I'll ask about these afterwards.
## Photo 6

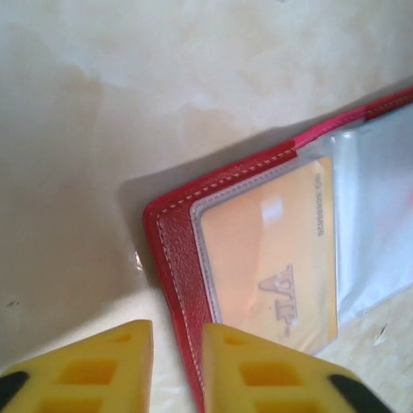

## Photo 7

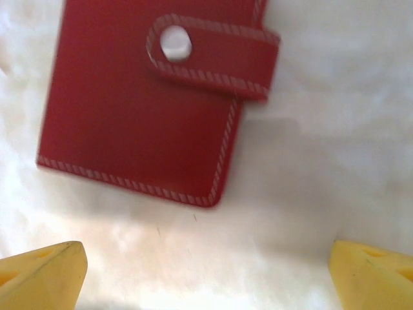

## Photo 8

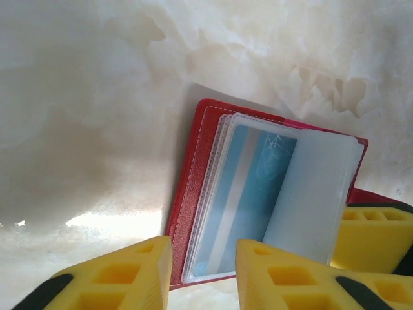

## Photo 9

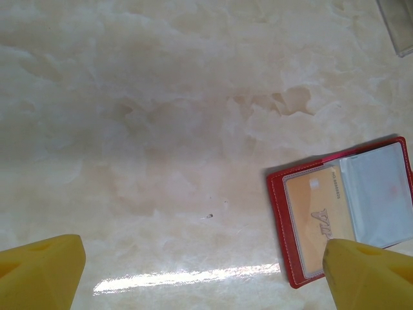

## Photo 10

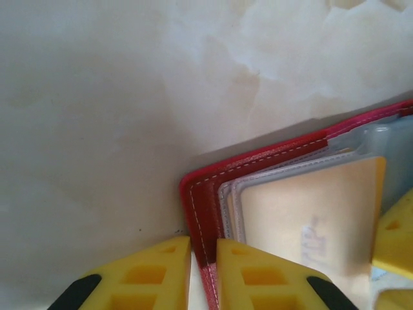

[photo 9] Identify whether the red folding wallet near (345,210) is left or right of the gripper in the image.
right

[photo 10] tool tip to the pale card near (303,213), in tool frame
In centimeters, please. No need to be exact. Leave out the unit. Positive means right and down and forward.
+4, -1, +1

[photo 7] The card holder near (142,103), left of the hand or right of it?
left

